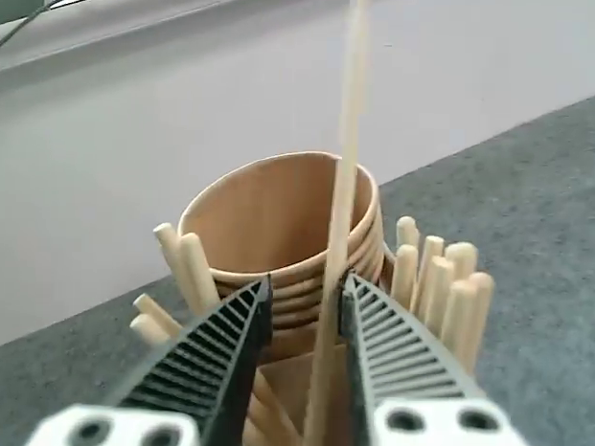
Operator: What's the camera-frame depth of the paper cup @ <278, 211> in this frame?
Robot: 8.6 in.
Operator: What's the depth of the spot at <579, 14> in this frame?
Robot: 24.7 in.
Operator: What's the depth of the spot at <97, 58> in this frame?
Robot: 15.6 in.
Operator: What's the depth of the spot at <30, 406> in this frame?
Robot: 13.9 in.
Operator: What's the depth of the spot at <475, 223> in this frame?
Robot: 17.5 in.
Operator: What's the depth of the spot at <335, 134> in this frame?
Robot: 21.3 in.
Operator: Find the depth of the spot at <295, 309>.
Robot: 6.0 in.
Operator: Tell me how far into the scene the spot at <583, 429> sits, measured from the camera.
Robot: 10.2 in.
